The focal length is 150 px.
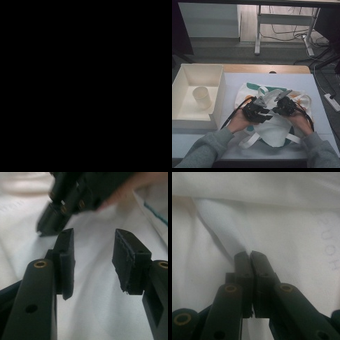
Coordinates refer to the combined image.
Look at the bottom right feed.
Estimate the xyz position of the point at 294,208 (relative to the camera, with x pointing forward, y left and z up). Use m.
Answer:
(0.145, -0.034, 0.043)

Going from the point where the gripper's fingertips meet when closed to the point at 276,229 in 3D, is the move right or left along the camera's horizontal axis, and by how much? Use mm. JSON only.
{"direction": "right", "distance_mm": 24}

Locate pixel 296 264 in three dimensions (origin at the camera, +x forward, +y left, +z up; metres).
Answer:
(0.125, -0.032, -0.006)

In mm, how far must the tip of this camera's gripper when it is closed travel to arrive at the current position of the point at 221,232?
32

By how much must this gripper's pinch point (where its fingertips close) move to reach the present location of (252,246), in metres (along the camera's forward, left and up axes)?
(0.010, -0.003, 0.014)

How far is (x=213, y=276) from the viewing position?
11.0cm

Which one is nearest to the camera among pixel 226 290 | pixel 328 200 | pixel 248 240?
pixel 226 290

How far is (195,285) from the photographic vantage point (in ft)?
0.344

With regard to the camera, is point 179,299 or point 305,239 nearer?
point 179,299

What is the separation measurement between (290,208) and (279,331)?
109 millimetres

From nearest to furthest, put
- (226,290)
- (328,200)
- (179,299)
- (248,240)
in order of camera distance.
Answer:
(226,290), (179,299), (248,240), (328,200)

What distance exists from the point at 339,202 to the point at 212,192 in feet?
0.378

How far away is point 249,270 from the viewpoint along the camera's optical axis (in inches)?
3.36

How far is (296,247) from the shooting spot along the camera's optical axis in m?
0.131

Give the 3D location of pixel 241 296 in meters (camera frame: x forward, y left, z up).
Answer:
(0.067, 0.006, -0.018)

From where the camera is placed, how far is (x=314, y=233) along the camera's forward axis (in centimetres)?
14.0

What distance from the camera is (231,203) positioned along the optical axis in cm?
13.0

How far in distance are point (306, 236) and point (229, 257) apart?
6.8 cm

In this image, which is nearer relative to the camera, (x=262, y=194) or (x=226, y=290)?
(x=226, y=290)

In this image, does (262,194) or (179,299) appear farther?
(262,194)

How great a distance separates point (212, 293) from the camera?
105 mm

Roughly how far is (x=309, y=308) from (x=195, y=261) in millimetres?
83

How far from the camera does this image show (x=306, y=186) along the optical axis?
0.139m

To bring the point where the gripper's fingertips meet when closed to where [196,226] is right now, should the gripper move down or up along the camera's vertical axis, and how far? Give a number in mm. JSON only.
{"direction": "up", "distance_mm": 30}

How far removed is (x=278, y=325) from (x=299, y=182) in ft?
0.390

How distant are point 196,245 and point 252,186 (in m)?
0.066

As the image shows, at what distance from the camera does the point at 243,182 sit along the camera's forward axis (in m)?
0.122
